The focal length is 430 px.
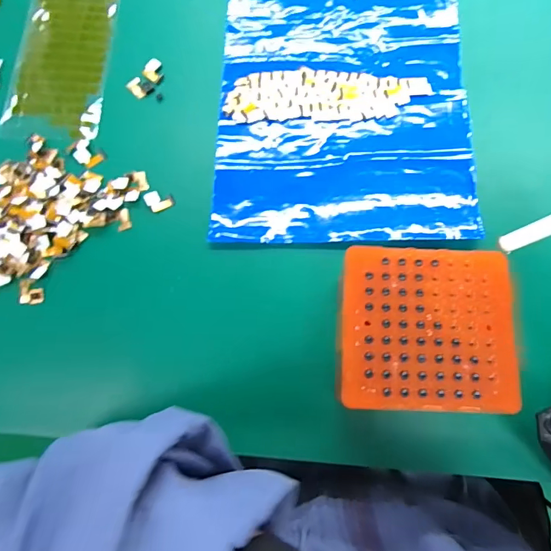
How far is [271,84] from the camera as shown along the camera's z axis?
0.331 metres

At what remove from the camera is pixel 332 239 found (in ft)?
0.974

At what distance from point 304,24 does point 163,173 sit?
0.172 m

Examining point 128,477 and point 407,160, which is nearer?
point 128,477

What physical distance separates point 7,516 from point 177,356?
0.130 m

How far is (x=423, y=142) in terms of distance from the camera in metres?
0.312

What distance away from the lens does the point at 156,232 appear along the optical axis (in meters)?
0.315

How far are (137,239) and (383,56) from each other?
0.240 m

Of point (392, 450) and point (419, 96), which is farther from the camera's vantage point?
point (419, 96)

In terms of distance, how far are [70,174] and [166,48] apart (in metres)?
0.129

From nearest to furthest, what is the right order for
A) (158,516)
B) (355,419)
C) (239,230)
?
(158,516), (355,419), (239,230)

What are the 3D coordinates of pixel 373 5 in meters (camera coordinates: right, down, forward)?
(0.085, -0.231, 0.339)

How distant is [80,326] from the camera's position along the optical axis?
1.018 ft

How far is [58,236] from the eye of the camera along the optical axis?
315 millimetres

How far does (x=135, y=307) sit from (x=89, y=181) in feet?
0.338

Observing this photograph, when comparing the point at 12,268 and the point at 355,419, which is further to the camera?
the point at 12,268

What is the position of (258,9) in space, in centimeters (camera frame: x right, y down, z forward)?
(-1.3, -22.4, 34.5)

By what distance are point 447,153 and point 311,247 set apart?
12.9cm

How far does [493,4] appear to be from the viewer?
13.24 inches

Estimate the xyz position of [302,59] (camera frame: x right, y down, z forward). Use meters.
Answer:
(0.024, -0.177, 0.336)

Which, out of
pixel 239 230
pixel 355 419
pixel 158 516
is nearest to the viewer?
pixel 158 516

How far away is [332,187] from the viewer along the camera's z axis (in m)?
0.312

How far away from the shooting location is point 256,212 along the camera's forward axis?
1.027 feet
